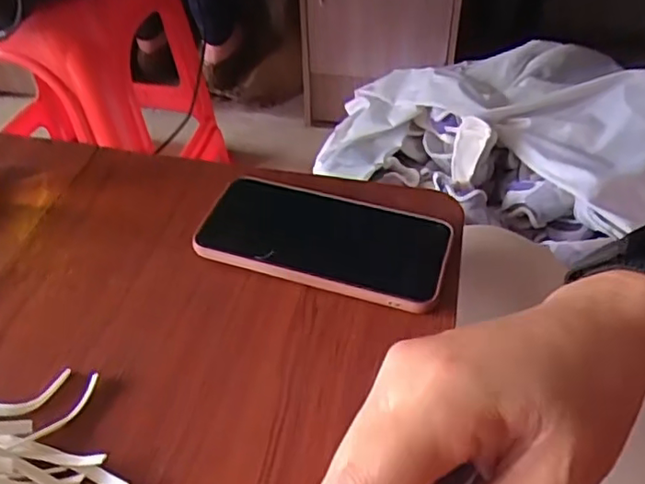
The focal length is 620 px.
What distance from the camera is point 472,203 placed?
77.7cm

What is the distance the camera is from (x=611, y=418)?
0.191 metres

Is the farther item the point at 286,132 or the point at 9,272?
the point at 286,132

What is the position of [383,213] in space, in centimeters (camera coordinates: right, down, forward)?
(4.2, -1.9, 42.5)

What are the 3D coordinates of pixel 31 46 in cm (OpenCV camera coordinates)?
(-44.9, -30.2, 95.4)

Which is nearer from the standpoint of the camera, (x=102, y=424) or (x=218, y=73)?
(x=102, y=424)

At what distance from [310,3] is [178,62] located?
505 millimetres

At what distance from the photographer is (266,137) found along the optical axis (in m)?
1.391

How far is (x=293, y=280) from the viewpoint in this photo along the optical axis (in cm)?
38.9

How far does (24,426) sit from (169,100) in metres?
1.105

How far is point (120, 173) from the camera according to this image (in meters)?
0.471

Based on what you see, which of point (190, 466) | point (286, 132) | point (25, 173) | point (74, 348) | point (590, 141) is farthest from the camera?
point (286, 132)

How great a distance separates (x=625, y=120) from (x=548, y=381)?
2.372ft

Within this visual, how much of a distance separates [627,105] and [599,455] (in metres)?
0.734

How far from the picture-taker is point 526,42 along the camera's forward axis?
842 millimetres

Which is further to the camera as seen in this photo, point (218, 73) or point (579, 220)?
point (218, 73)

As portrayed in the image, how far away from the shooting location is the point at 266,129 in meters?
1.417

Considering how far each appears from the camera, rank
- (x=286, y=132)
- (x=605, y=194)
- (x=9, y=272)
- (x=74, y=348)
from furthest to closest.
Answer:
(x=286, y=132), (x=605, y=194), (x=9, y=272), (x=74, y=348)

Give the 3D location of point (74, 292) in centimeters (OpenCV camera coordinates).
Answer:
(-15.9, 3.2, 39.6)

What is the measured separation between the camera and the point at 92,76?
950mm

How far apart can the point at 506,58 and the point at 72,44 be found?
0.629 meters

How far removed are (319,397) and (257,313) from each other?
0.071 metres

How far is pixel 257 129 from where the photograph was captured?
1.410 meters
